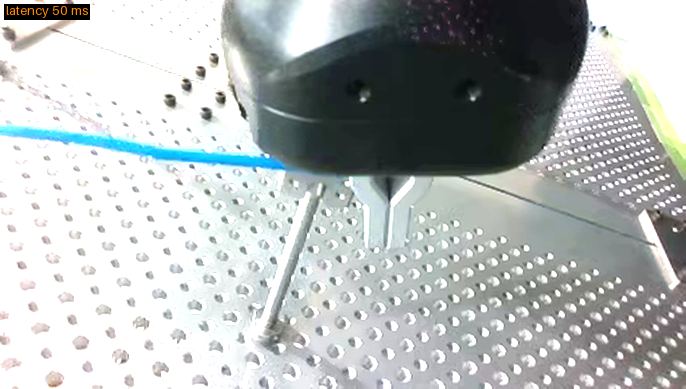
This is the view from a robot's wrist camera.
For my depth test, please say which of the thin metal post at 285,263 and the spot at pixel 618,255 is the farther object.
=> spot at pixel 618,255
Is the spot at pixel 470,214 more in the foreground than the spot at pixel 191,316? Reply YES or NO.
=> NO
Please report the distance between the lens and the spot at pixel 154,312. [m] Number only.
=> 0.258
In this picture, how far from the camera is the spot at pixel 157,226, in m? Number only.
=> 0.301
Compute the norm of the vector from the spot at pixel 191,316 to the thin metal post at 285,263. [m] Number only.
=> 0.070
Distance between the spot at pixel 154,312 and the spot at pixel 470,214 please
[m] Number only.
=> 0.255
